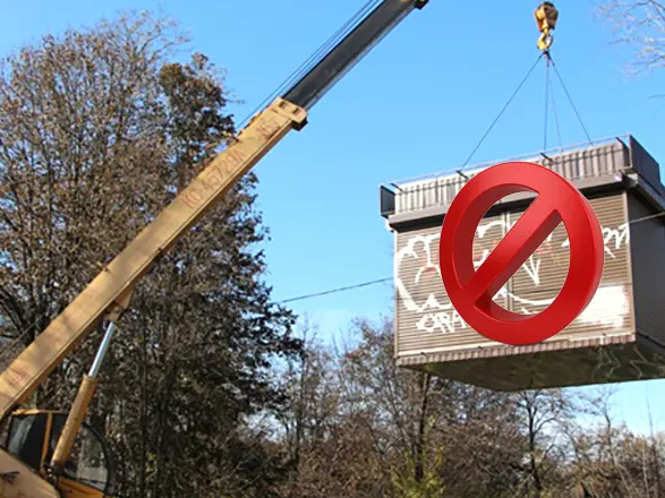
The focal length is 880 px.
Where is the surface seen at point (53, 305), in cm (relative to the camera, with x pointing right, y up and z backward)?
(-864, -174, -2749)

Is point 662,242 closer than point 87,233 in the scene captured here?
Yes

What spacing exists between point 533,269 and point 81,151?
17196 millimetres

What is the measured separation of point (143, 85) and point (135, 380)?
416 inches

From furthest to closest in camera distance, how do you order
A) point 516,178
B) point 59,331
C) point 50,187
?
point 50,187
point 59,331
point 516,178

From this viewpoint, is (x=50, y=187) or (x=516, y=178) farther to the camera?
(x=50, y=187)

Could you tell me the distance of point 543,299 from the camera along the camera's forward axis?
16.5 m

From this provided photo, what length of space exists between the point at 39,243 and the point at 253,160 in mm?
13774

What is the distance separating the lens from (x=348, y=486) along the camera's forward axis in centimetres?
3144

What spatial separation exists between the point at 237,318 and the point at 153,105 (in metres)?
8.04

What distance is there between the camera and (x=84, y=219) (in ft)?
88.4

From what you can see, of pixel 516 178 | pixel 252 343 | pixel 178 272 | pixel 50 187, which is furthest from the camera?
pixel 252 343

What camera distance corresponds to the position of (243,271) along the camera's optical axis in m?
28.7

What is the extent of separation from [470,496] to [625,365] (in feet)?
46.5

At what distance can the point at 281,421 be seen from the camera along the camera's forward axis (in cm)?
3789

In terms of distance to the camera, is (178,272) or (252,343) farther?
(252,343)

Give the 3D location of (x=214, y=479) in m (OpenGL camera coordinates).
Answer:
(-3.98, -7.79, -29.81)

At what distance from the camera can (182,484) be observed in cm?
2987

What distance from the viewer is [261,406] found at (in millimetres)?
33910

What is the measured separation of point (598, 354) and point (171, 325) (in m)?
12.0

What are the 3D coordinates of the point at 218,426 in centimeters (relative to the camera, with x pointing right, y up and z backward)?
(-397, -615, -3063)

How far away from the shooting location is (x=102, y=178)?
27575 millimetres

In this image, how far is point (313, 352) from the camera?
138 feet
